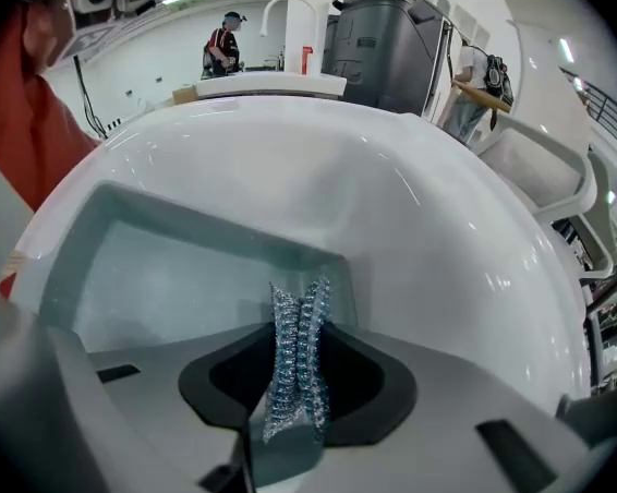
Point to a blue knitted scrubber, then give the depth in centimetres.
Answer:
column 294, row 359, 8.4 centimeters
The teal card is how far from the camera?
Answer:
I don't see any teal card in this image.
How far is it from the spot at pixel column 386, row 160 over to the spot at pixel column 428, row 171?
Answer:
Approximately 3.5 centimeters
